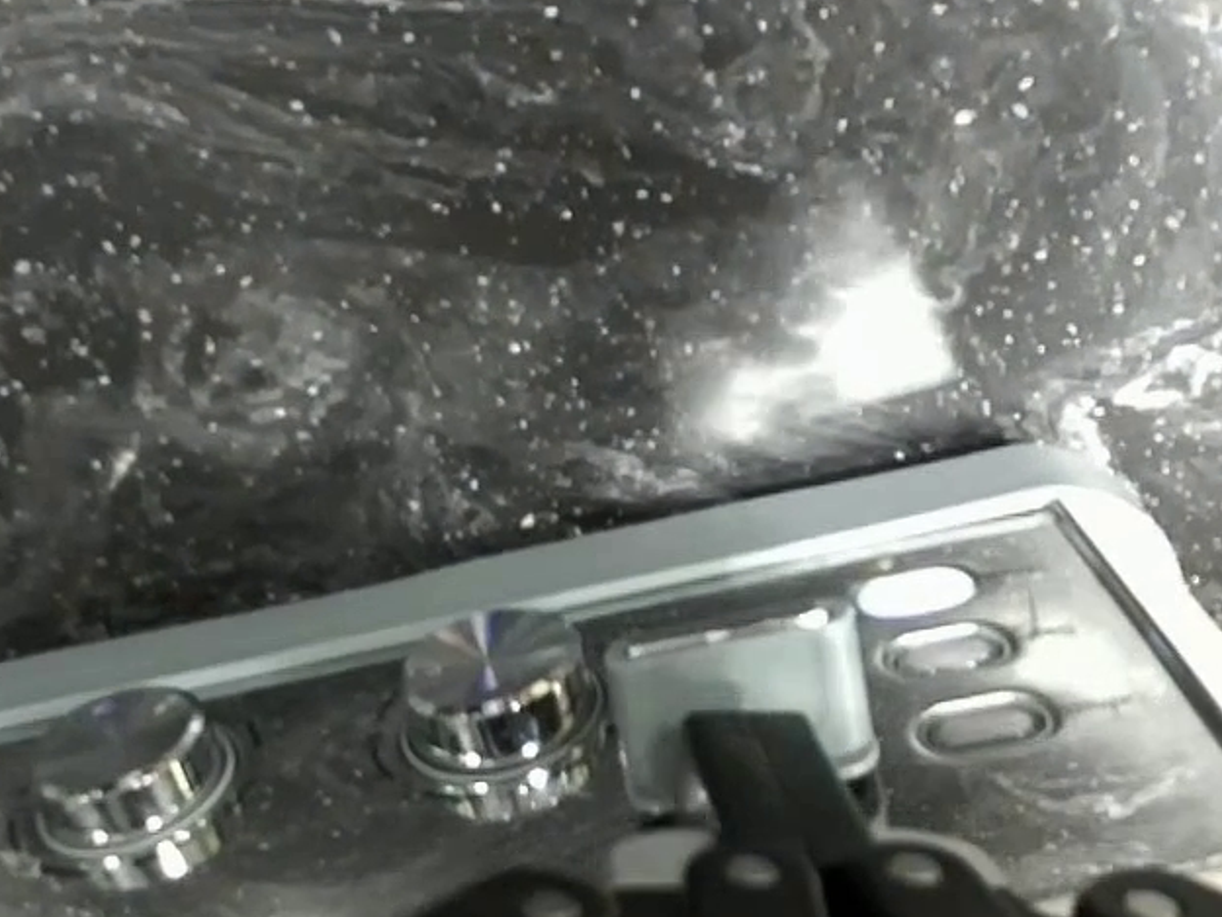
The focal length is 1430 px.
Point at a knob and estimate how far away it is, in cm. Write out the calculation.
Pixel: (135, 761)
Edges: (32, 786), (229, 786)
Apparent size = 229 - 32 = 197 px
Actual size ~ 2.8 cm
Depth = focal length * actual size / apparent size = 1430 * 2.8 / 197 = 20.3 cm
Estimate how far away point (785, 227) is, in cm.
23.0
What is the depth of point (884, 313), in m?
0.238
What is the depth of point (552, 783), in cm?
19.7
